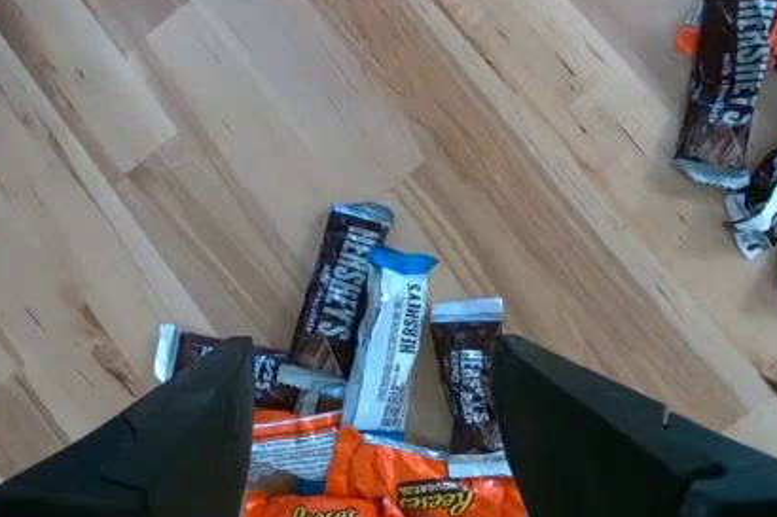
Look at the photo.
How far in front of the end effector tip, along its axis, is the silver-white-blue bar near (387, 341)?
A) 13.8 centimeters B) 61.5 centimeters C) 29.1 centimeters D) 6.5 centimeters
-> A
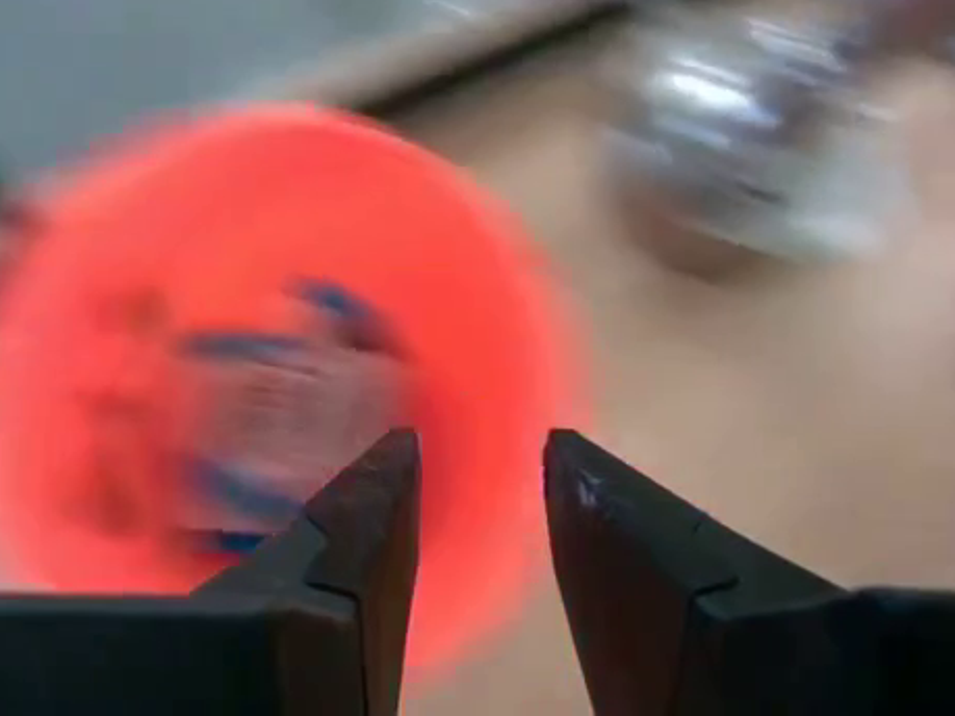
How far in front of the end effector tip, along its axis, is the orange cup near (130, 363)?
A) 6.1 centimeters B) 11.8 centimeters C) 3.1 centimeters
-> B
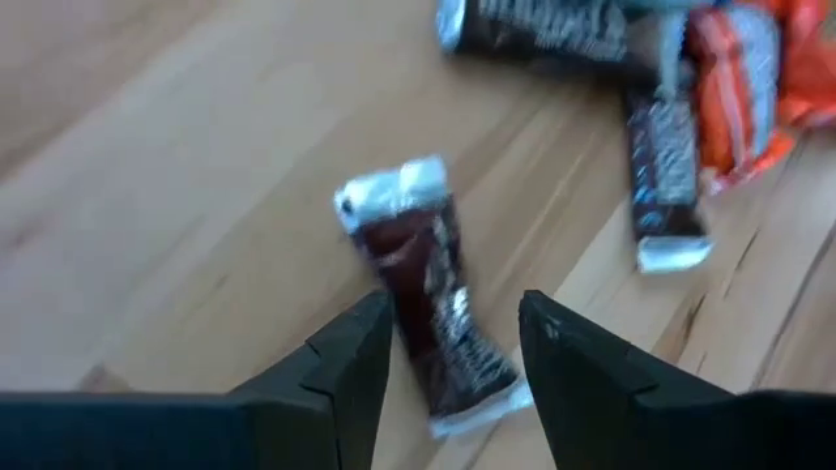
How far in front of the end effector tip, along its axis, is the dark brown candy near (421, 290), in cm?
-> 0.6 centimeters
